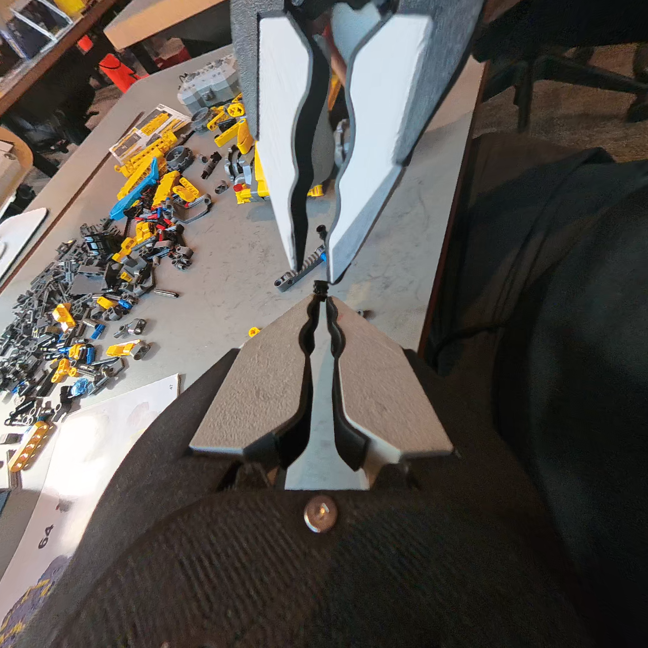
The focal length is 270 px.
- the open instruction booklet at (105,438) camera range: 8 inches
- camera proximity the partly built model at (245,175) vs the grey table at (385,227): the grey table
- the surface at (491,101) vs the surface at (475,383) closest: the surface at (475,383)
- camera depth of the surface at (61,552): 7 inches
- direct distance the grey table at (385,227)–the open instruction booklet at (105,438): 11 inches
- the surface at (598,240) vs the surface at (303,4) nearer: the surface at (303,4)
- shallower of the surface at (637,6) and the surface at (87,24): the surface at (637,6)
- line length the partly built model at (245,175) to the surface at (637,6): 11 inches
